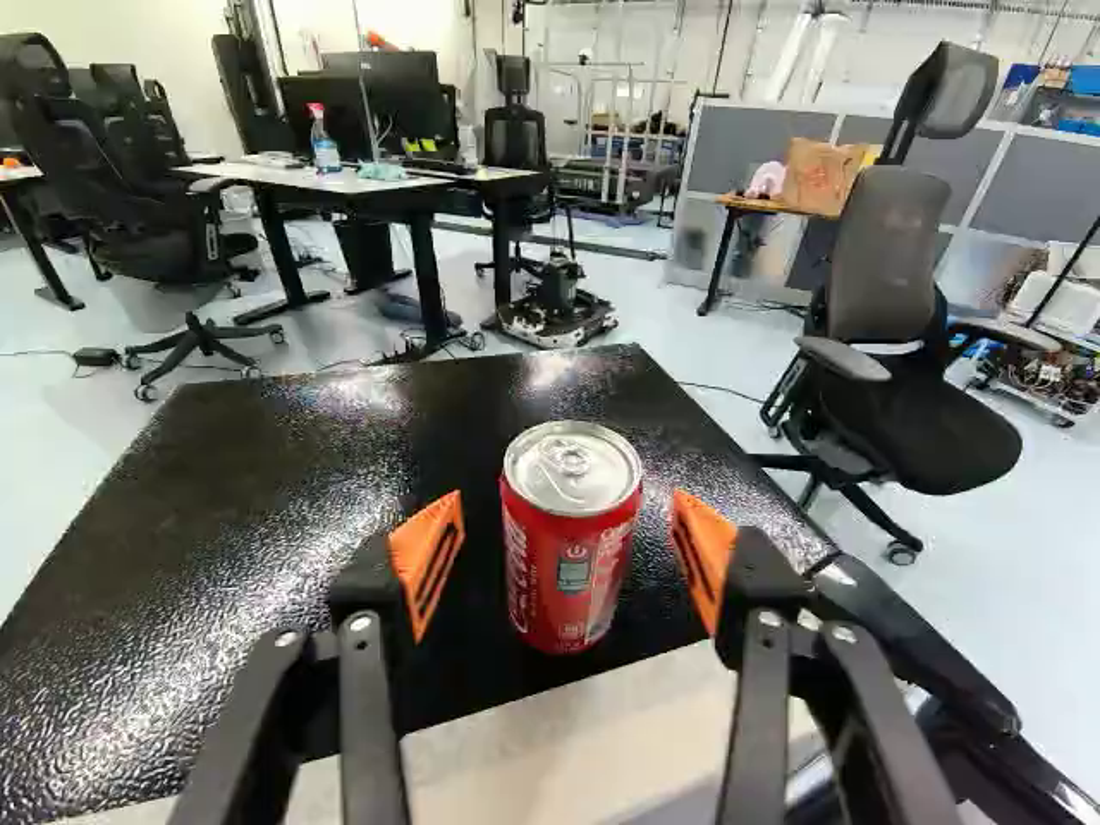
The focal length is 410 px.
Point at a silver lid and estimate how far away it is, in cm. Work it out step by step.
Pixel: (574, 468)
Opposite edges: (504, 468), (640, 468)
Size in pixels = 640 - 504 = 136 px
Actual size ~ 5.2 cm
Distance from the camera = focal length * actual size / size in pixels = 410 * 5.2 / 136 = 15.7 cm
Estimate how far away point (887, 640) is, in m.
0.20
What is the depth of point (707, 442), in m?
0.34
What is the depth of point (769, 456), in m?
1.40
